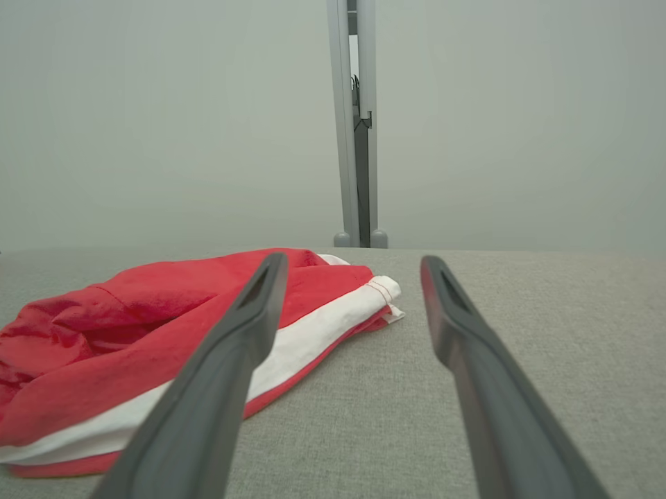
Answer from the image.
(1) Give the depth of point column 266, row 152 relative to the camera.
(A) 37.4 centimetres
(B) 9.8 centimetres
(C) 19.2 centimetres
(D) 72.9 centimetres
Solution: D
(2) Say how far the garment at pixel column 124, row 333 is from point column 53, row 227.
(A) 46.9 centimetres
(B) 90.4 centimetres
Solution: B
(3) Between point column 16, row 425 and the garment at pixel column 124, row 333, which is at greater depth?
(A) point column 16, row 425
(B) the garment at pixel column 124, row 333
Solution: B
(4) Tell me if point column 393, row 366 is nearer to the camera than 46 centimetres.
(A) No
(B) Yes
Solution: B
